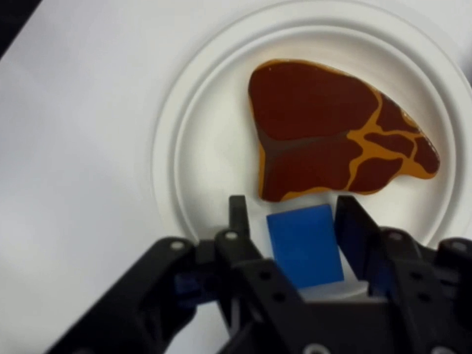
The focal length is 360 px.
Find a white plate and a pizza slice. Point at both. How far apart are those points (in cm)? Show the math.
White plate: pixel (165, 147), depth ≈ 18.4 cm
Pizza slice: pixel (315, 132), depth ≈ 17.9 cm
Difference across the image ≈ 7.5 cm
Depth difference = 18.4 - 17.9 = 0.5 cm
Total distance = √(difference across the image² + depth difference²) = √(7.5² + 0.5²) = 7.5 cm
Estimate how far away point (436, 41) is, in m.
0.17
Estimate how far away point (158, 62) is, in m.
0.18
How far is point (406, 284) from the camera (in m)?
0.09
